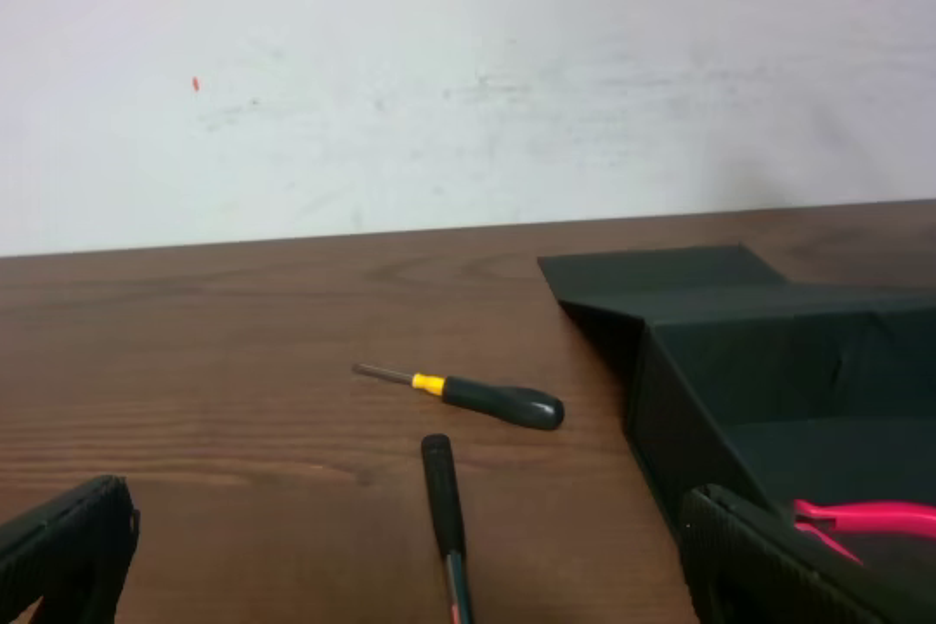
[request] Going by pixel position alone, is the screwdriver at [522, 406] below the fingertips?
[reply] No.
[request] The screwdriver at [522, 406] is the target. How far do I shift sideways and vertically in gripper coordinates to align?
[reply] Right by 6.8 centimeters and down by 13.1 centimeters.
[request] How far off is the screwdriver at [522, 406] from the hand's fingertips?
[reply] Approx. 26.0 centimeters.
